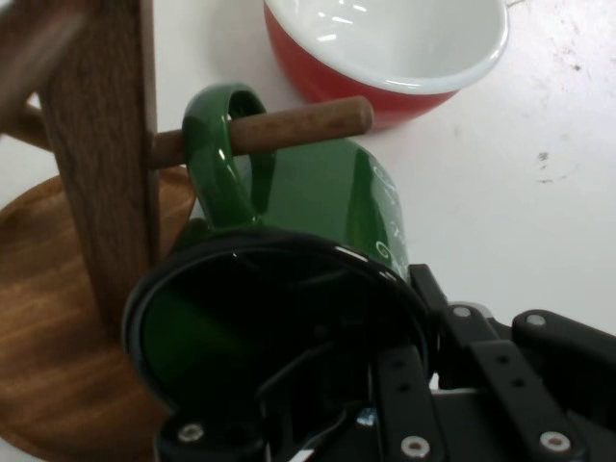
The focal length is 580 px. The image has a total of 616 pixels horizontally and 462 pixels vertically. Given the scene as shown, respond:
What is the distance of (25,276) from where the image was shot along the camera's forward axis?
26.7 cm

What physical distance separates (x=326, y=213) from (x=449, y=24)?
0.844 ft

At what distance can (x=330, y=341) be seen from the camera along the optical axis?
14.4cm

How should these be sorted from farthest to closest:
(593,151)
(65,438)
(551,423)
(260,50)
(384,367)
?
(593,151) > (260,50) > (65,438) > (384,367) > (551,423)

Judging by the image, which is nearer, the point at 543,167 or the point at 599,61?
the point at 543,167

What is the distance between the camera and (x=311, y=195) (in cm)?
16.4

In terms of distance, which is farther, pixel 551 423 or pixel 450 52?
pixel 450 52

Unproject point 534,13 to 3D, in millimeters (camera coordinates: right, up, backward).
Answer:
(176, 169, -459)

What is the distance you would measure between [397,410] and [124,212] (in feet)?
0.36

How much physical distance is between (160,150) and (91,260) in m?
0.07

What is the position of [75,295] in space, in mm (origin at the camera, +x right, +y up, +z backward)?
(-107, -30, -269)

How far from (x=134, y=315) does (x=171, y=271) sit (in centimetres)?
2.0

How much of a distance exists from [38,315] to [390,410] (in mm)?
206

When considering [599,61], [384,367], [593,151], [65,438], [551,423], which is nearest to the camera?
[551,423]

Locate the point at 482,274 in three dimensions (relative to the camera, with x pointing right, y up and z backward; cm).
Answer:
(10.0, -2.6, -33.7)

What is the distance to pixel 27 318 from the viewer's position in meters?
0.26

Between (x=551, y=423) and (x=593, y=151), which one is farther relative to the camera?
(x=593, y=151)

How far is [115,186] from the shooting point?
0.17 metres

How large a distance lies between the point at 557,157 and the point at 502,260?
3.88 inches

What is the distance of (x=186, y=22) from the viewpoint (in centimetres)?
36.3

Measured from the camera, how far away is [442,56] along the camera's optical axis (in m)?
0.36

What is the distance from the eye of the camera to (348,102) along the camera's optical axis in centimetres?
15.3

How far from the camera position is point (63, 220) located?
284 millimetres
